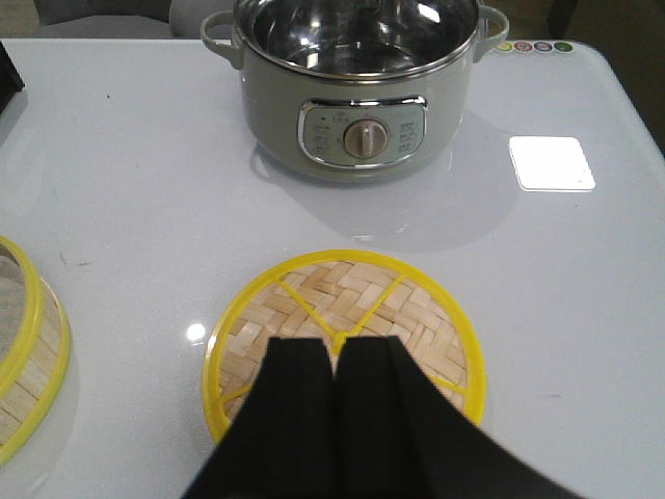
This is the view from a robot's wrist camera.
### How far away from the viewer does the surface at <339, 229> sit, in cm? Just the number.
51.9

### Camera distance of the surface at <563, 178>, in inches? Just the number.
22.3

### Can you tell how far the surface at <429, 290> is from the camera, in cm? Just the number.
44.6

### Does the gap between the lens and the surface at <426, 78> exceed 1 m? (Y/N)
N

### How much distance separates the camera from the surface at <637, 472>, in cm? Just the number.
37.3

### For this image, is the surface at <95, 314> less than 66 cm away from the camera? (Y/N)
Y

